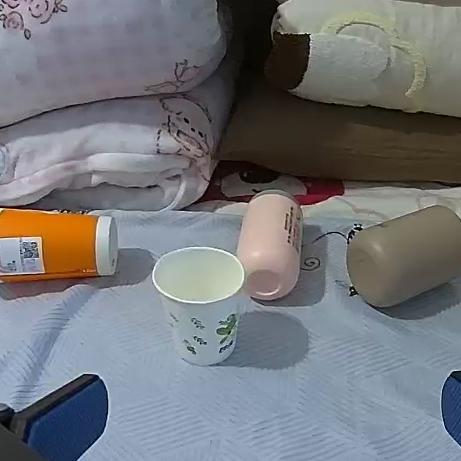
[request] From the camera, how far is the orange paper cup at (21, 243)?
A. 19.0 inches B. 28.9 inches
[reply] A
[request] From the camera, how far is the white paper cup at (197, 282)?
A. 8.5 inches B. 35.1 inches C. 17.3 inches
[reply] C
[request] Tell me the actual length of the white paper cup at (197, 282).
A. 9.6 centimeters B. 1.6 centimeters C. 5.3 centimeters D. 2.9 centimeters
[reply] A
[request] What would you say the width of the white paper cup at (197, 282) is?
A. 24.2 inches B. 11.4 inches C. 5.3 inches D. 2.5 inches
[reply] D
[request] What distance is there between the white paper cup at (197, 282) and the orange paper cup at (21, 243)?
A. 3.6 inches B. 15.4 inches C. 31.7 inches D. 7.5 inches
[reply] D
